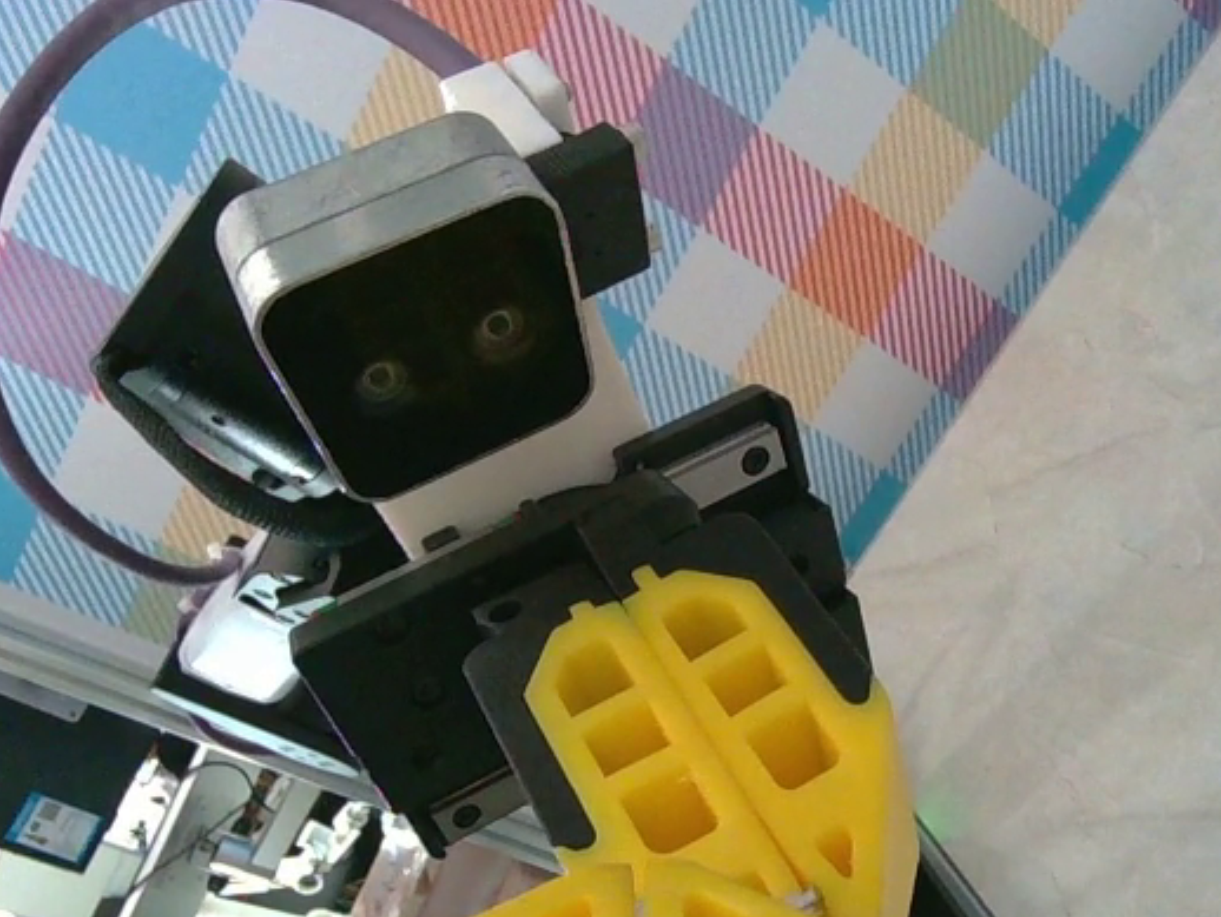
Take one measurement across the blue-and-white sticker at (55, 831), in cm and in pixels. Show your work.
True size ≈ 7.1 cm
Endpoints: (15, 816), (92, 845)
Size in pixels = √((92 - 15)² + (845 - 816)²) = 82 px
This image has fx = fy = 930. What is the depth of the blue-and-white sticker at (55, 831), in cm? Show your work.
Depth = focal length × true size / size in pixels = 930 × 7.1 / 82 = 80.5 cm
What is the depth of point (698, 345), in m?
0.773
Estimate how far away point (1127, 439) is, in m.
0.585
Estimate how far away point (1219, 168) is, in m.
0.619
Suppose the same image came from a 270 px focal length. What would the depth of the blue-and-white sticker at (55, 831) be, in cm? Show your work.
Depth = focal length × true size / size in pixels = 270 × 7.1 / 82 = 23.4 cm
